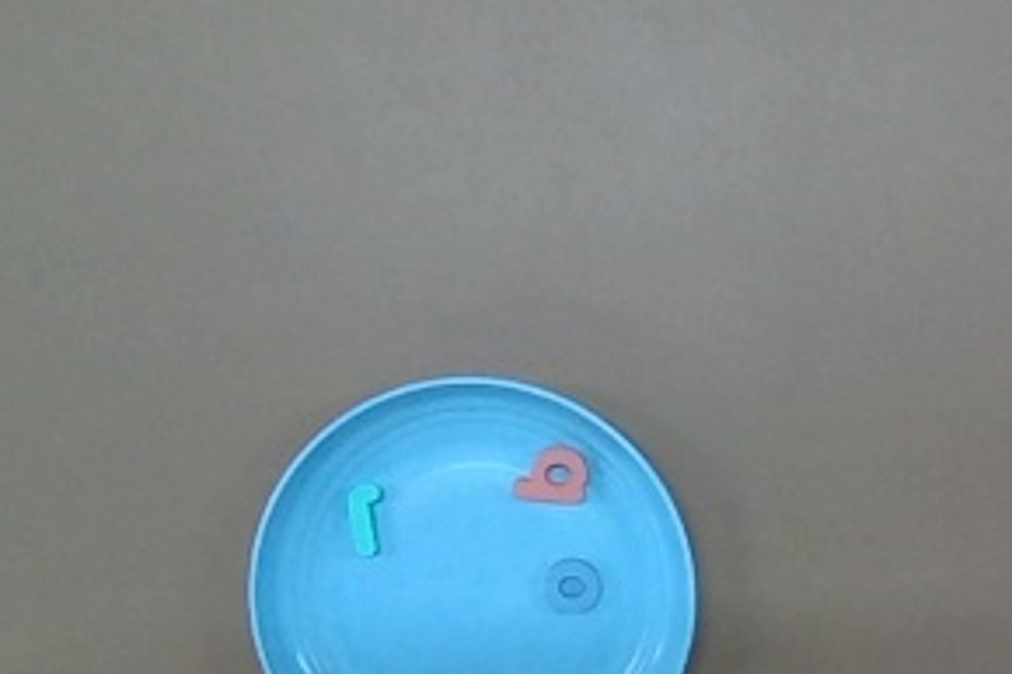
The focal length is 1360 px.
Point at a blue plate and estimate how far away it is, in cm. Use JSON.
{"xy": [469, 563], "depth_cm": 62.0}
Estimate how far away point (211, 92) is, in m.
0.59
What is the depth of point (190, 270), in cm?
60.1
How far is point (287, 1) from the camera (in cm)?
58.6
